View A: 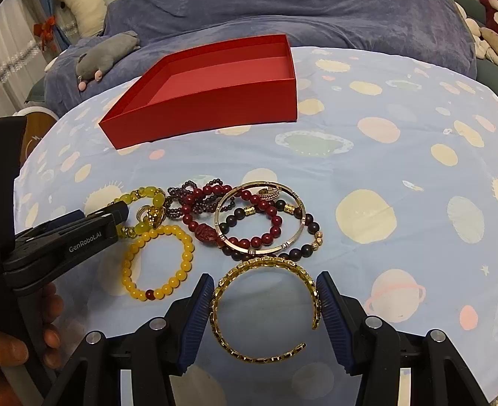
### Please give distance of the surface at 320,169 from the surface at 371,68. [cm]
28.2 centimeters

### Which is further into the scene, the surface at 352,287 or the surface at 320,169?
the surface at 320,169

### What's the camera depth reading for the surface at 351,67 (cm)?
31.2 centimeters

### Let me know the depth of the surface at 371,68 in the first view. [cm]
30.8 centimeters

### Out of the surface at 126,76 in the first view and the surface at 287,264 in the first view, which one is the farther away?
the surface at 126,76 in the first view

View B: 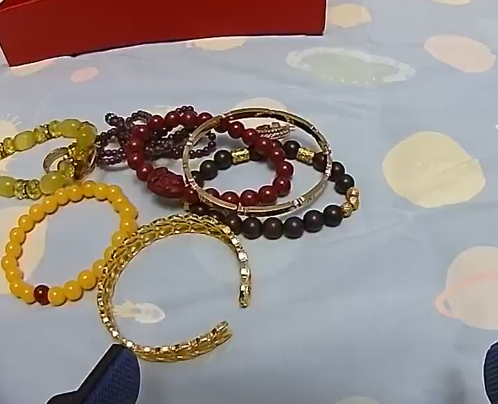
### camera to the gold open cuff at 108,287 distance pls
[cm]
15.6 centimeters

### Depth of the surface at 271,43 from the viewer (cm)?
25.8 centimeters

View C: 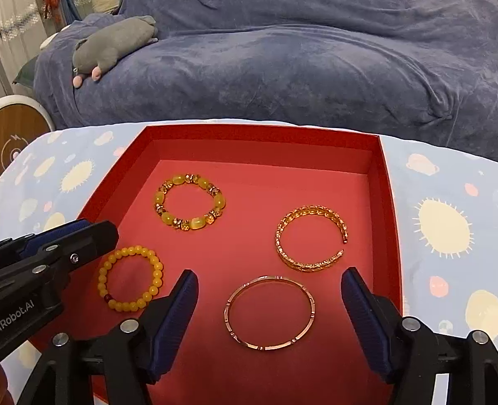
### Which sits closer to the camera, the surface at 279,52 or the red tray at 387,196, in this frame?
the red tray at 387,196

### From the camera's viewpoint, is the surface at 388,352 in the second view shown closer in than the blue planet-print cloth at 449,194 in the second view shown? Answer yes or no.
yes

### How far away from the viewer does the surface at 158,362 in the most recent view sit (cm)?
6.6 centimeters

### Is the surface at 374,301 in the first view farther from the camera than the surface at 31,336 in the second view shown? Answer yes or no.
no

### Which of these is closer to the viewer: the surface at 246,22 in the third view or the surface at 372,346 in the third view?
the surface at 372,346 in the third view

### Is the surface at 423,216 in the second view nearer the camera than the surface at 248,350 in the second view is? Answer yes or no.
no

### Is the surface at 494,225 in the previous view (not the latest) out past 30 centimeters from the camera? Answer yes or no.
no

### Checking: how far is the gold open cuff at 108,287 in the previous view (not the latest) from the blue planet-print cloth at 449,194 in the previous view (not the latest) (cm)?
14.5 centimeters

